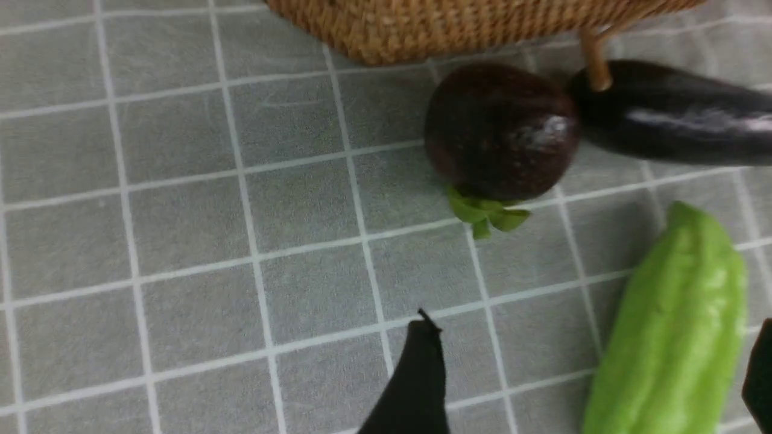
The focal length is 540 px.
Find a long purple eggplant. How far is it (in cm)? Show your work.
Pixel: (671, 115)
Edges: (664, 160), (676, 69)
Apparent size = √((676 − 664)² + (160 − 69)²) = 92 px
Physical size ≈ 3.9 cm
Distance = focal length × physical size ÷ apparent size = 540 × 3.9 ÷ 92 = 22.9 cm
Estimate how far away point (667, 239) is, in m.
0.230
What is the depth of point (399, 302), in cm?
23.5
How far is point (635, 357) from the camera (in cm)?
21.0
